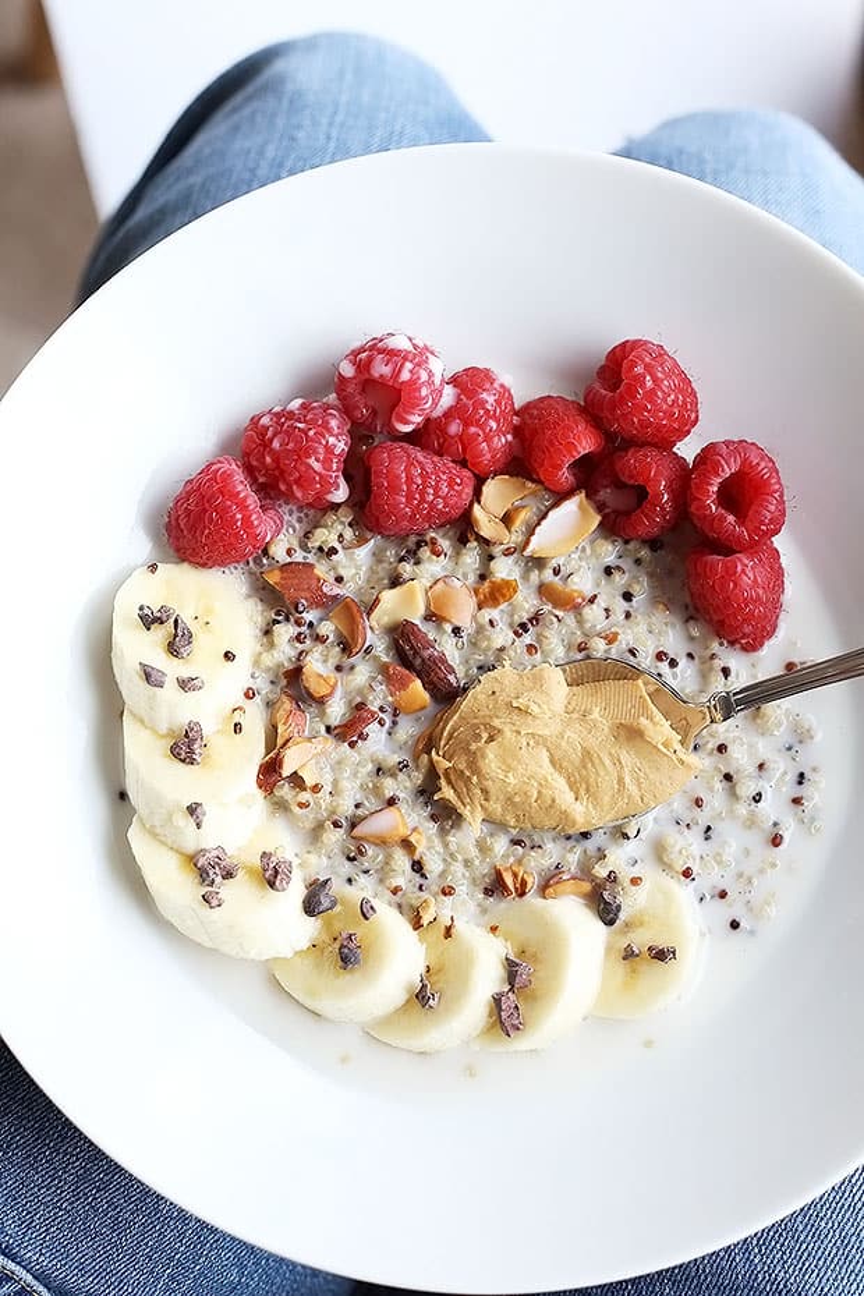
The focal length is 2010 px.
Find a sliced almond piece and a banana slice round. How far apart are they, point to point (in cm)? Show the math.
Sliced almond piece: at (563, 527), depth ≈ 38.6 cm
Banana slice round: at (236, 903), depth ≈ 37.0 cm
Difference across the image ≈ 9.3 cm
Depth difference = 38.6 - 37.0 = 1.6 cm
Straight-line distance = √(difference across the image² + depth difference²) = √(9.3² + 1.6²) = 9.4 cm
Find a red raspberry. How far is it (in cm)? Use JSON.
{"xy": [643, 395], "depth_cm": 37.4}
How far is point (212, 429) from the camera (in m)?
0.386
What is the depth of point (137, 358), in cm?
38.0
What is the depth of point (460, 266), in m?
0.385
